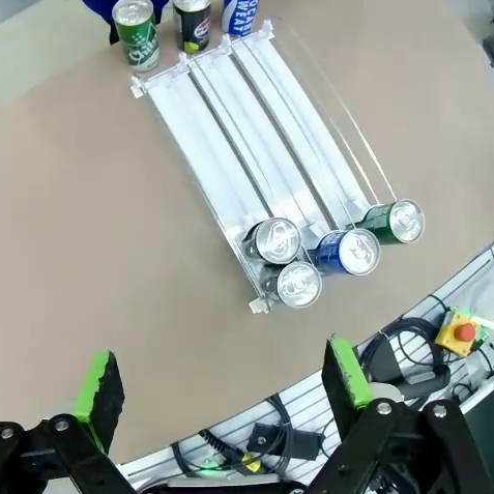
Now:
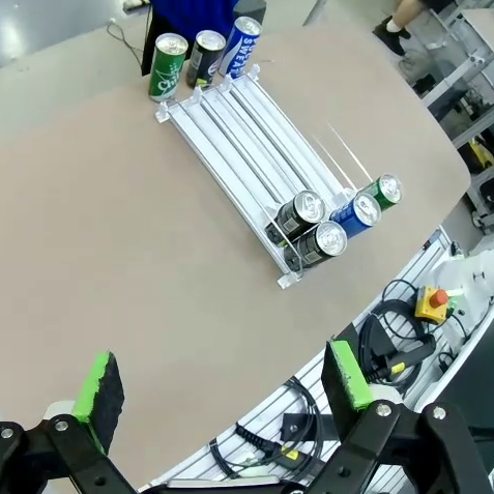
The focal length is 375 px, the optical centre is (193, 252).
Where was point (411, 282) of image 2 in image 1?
[442, 299]
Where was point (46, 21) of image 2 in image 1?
out of view
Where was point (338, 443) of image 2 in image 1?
[309, 462]
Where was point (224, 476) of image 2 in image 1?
[180, 471]
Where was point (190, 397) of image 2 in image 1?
[132, 410]
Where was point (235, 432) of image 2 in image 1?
[198, 433]
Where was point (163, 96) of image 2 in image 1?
[139, 66]
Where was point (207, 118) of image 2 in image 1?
[194, 93]
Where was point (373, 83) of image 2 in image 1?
[435, 48]
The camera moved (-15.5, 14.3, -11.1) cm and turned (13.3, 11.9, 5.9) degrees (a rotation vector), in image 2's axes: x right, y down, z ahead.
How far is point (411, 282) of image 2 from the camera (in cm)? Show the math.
Match in image 1: (442, 299)
Lens distortion: too large to triangulate
Depth by eye: about 85.5 cm
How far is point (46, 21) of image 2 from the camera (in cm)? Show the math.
Match in image 1: out of view, so can't triangulate
Depth by eye: about 174.4 cm
